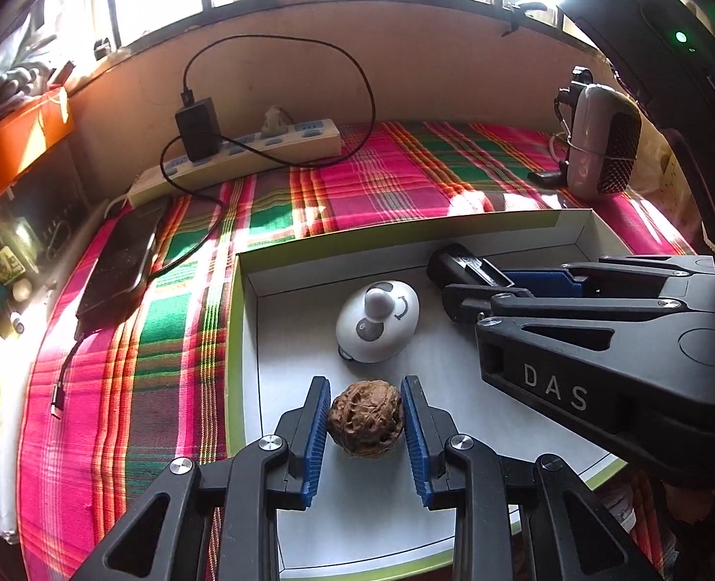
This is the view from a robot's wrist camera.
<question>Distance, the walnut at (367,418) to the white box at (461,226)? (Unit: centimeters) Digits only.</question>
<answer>11.7</answer>
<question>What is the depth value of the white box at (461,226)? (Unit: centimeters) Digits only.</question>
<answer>16.0</answer>
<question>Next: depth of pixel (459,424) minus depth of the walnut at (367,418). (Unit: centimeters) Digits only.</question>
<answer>2.1</answer>
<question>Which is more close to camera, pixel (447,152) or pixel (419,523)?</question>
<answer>pixel (419,523)</answer>
